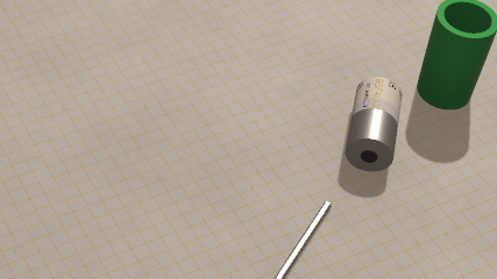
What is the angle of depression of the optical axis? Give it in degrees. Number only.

47

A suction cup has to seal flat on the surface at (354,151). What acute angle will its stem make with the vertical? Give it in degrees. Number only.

90

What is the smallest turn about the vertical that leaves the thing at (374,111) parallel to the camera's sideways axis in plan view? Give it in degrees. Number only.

79

